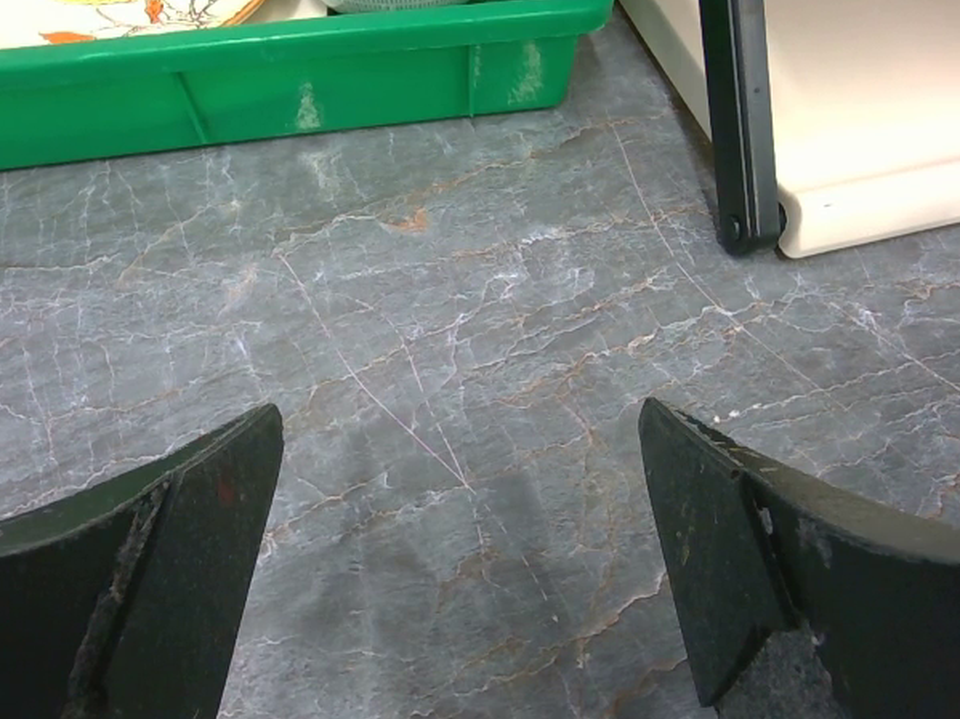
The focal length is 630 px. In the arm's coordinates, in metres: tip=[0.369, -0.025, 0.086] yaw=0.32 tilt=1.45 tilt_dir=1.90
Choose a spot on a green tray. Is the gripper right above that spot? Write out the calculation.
Green tray: at (26, 106)
Where the gripper would land: (467, 515)
Gap right in the picture ≈ -0.182 m
Gap up in the picture ≈ 0.156 m
Picture right, in the arm's axes = (cos(yaw), sin(yaw)) = (cos(0.32), sin(0.32)) = (0.949, 0.315)
Picture up, in the arm's axes = (-sin(yaw), cos(yaw)) = (-0.315, 0.949)
Move = gap right × picture right + gap up × picture up = -0.182 × (0.949, 0.315) + 0.156 × (-0.315, 0.949) = (-0.222, 0.091) m
New position = tip + move = (0.369, -0.025) + (-0.222, 0.091) = (0.147, 0.066) m
Distance to move = √((-0.222)² + 0.091²) = 0.240 m
Lined up (within 0.02 m)? 0.240 ≥ 0.02, so no
